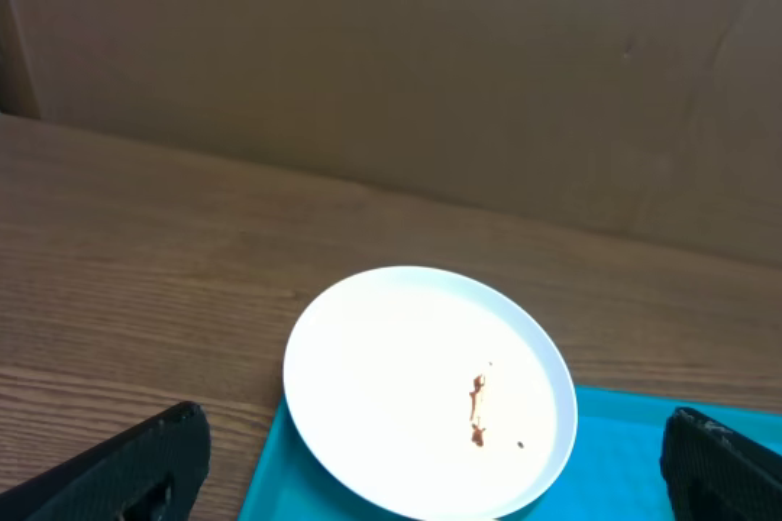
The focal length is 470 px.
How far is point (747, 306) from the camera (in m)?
0.543
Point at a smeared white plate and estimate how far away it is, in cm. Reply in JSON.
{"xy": [403, 332], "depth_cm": 33.8}
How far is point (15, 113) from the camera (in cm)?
58.4
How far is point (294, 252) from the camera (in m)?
0.439
